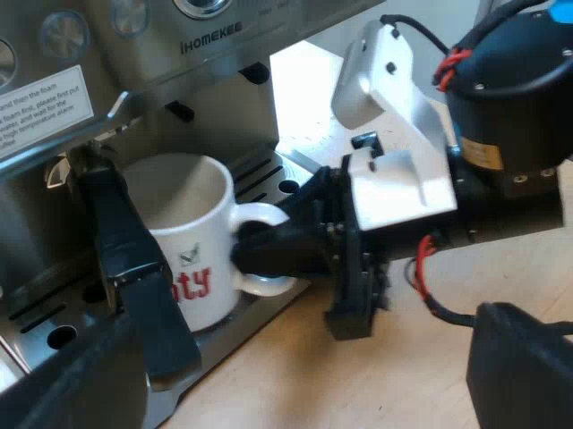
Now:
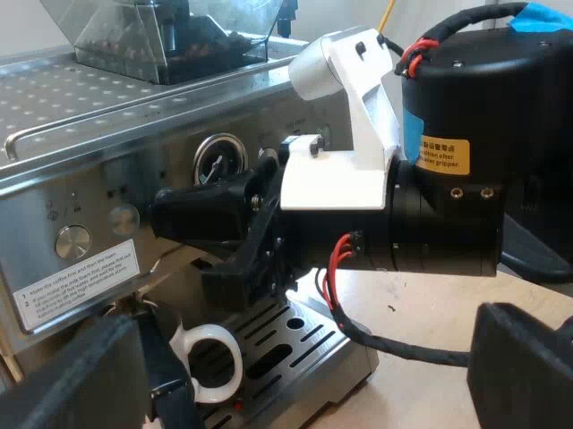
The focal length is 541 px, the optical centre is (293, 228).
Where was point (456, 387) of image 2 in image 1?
[460, 263]
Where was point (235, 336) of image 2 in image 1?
hidden
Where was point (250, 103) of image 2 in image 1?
out of view
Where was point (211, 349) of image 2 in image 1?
hidden
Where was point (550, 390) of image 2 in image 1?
on the gripper
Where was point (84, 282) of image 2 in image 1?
[12, 125]
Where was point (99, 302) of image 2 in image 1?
[37, 154]
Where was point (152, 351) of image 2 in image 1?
[115, 222]
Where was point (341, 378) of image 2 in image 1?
hidden
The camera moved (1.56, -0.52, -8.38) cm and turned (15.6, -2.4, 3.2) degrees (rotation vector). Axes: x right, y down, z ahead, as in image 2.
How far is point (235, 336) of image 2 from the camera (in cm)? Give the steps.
Match in image 1: hidden, so can't triangulate
Estimated depth ~ 54.6 cm
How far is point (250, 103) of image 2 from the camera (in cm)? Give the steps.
Match in image 1: out of view, so can't triangulate
Estimated depth ~ 35.2 cm
